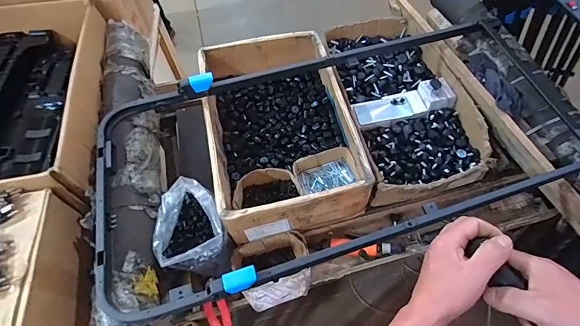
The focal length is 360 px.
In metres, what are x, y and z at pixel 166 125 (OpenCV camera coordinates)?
(-0.386, -0.122, 1.200)

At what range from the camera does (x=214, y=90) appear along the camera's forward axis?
3.623 ft

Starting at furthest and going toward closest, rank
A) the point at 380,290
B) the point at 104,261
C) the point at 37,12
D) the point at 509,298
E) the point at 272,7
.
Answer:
the point at 272,7
the point at 380,290
the point at 37,12
the point at 104,261
the point at 509,298

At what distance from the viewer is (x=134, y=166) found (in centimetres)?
84.9

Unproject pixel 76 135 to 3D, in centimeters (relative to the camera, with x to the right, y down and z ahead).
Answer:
(-45.9, -6.3, 84.6)

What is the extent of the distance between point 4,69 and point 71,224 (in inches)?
20.16

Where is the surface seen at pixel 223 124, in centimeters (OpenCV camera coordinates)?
(-18.8, -11.3, 107.7)

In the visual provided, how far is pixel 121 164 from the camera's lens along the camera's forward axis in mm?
841

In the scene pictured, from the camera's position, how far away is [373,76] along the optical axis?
1087 millimetres

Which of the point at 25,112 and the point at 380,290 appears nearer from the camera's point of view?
the point at 25,112

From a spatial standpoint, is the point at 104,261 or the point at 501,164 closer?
the point at 104,261

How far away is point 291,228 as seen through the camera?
884mm

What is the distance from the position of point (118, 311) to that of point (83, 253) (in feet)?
0.71

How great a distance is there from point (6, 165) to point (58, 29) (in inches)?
17.81

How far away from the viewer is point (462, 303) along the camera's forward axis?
387mm

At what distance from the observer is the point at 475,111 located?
2.991ft

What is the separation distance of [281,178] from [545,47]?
1.46 m

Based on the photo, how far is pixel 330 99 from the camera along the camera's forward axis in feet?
3.42

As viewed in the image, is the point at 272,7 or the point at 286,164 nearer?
the point at 286,164

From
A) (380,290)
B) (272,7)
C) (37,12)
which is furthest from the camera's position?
(272,7)

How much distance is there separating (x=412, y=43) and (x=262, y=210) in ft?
2.51

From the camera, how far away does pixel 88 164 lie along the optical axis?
34.10 inches

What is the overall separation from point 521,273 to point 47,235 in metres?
0.80
